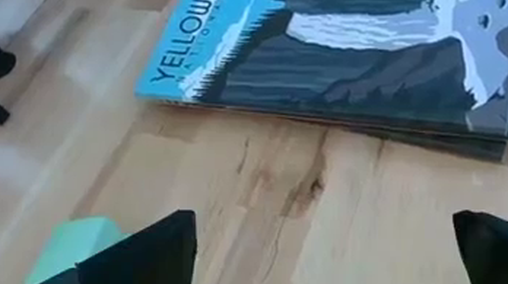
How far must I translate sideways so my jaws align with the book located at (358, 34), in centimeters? Around 3.9 centimeters to the right.
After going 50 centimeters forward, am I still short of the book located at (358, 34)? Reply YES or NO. NO
